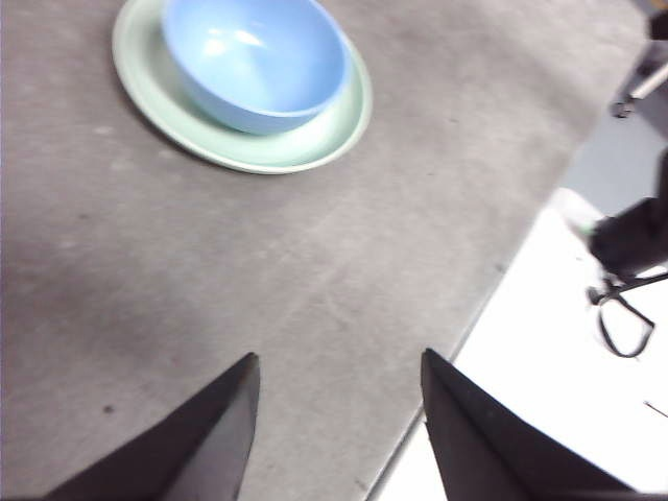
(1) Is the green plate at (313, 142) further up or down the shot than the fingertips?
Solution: up
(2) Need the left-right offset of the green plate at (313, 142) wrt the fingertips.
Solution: 2.5 cm left
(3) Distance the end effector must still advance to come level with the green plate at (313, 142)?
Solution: 29.9 cm
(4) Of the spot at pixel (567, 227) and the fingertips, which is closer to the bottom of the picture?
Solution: the fingertips
